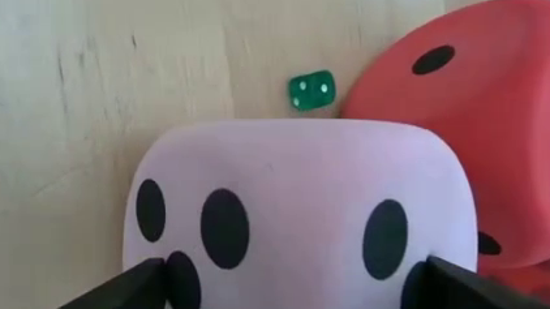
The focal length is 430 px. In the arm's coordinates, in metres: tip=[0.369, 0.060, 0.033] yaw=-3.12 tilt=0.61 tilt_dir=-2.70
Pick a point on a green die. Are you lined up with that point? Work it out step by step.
Green die: at (313, 90)
Going straight down, the gripper lands at: (298, 277)
Offset right in the image ≈ 0.044 m
Offset up in the image ≈ 0.056 m
Image right, in the arm's axes = (cos(yaw), sin(yaw)) = (cos(-3.12), sin(-3.12)) = (-1.000, -0.022)
Image up, in the arm's axes = (-sin(yaw), cos(yaw)) = (0.022, -1.000)
Move = offset right · image right + offset up · image up = 0.044 · (-1.000, -0.022) + 0.056 · (0.022, -1.000) = (-0.043, -0.057) m
New position = tip + move = (0.369, 0.060) + (-0.043, -0.057) = (0.326, 0.003) m
Distance to move = √((-0.043)² + (-0.057)²) = 0.071 m
Lined up (within 0.02 m)? 0.071 ≥ 0.02, so no
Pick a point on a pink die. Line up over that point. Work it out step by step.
Pink die: at (292, 211)
Going straight down, the gripper lands at: (298, 277)
Offset right in the image ≈ -0.016 m
Offset up in the image ≈ 0.019 m
Image right, in the arm's axes = (cos(yaw), sin(yaw)) = (cos(-3.12), sin(-3.12)) = (-1.000, -0.022)
Image up, in the arm's axes = (-sin(yaw), cos(yaw)) = (0.022, -1.000)
Move = offset right · image right + offset up · image up = -0.016 · (-1.000, -0.022) + 0.019 · (0.022, -1.000) = (0.016, -0.019) m
New position = tip + move = (0.369, 0.060) + (0.016, -0.019) = (0.385, 0.041) m
Distance to move = √(0.016² + (-0.019)²) = 0.025 m
Lined up before moving (within 0.02 m)? 0.025 ≥ 0.02, so no
